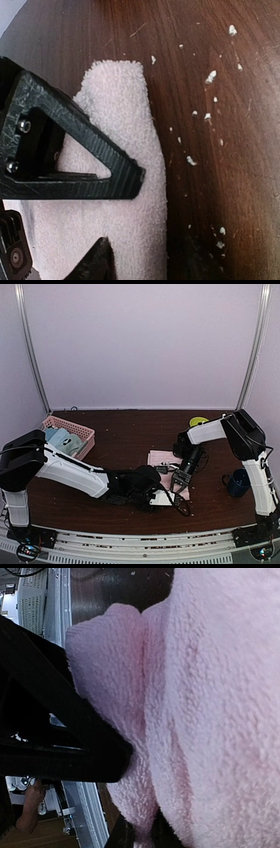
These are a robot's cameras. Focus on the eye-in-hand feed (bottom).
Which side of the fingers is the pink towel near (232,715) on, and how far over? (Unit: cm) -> right 2.2 centimeters
